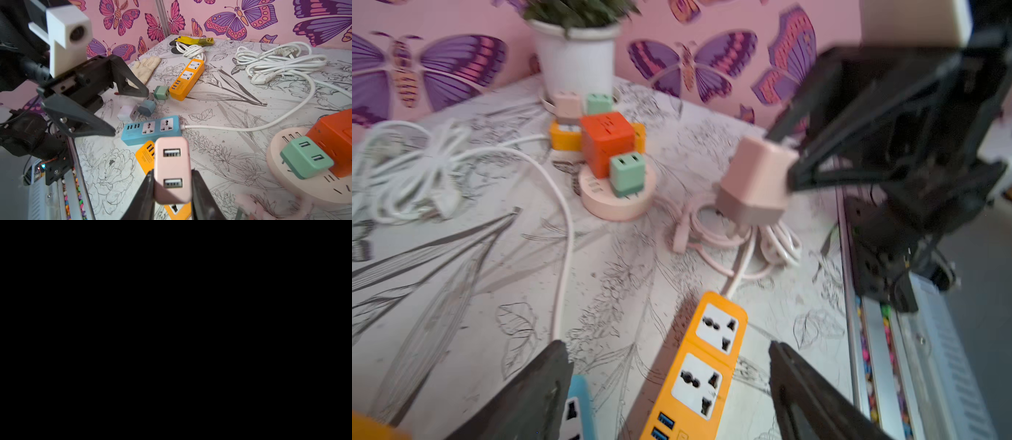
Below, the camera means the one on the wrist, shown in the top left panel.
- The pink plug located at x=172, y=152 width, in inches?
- 1.0 inches
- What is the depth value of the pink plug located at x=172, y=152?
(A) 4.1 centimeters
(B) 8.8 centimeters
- B
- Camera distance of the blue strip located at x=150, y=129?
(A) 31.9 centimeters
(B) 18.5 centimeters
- A
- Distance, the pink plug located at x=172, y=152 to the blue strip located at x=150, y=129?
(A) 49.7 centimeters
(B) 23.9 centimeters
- B
